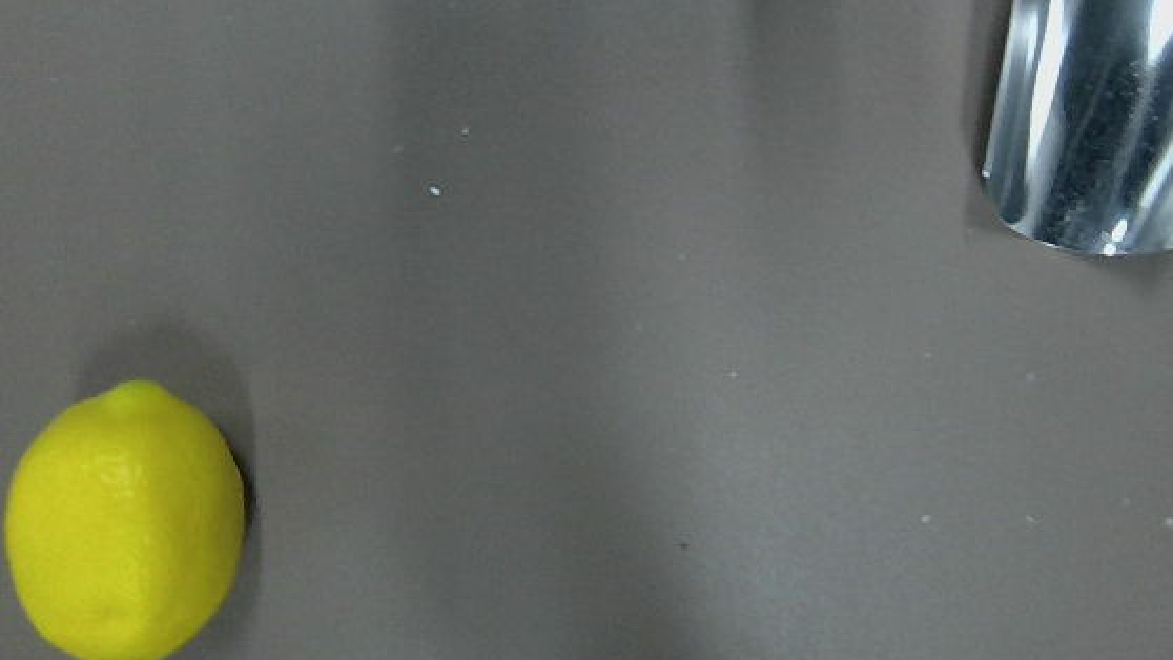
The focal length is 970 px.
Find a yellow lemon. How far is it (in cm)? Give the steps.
Pixel: (122, 513)
Edges: (67, 411), (184, 644)
Size in pixels = √((184 - 67)² + (644 - 411)²) = 261 px
Actual size ≈ 8.2 cm
Depth = focal length · actual size / size in pixels = 970 · 8.2 / 261 = 30.5 cm
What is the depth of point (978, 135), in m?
0.330
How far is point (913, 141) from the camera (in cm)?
33.0
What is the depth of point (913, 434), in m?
0.336
